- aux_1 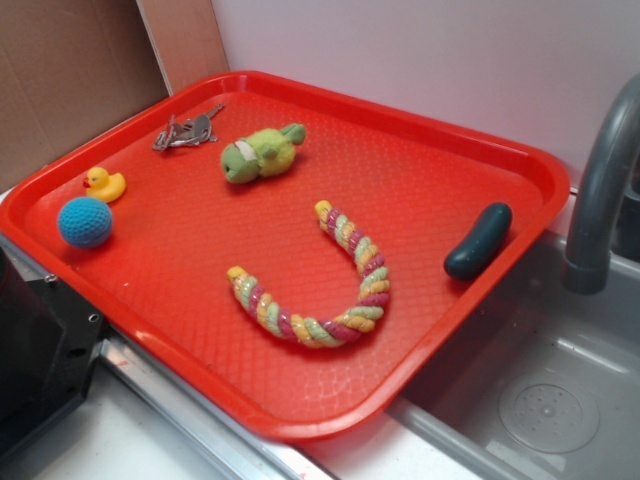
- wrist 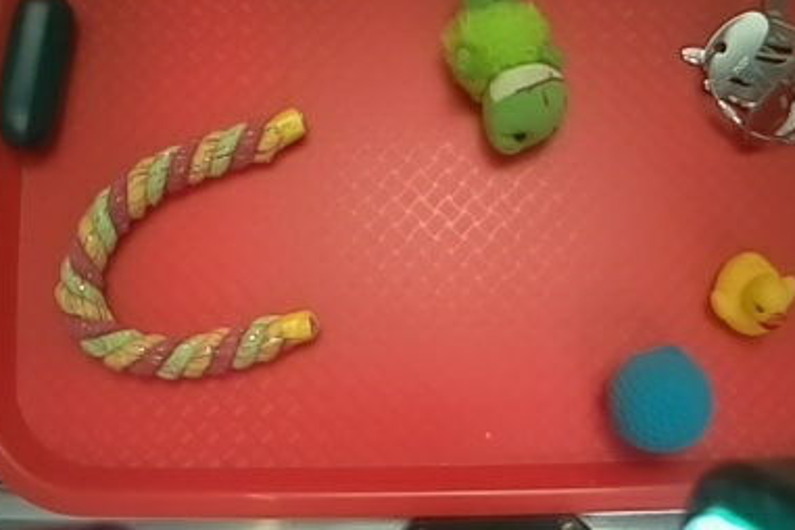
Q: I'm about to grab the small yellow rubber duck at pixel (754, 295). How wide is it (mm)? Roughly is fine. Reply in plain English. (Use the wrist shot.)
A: That'd be about 32 millimeters.
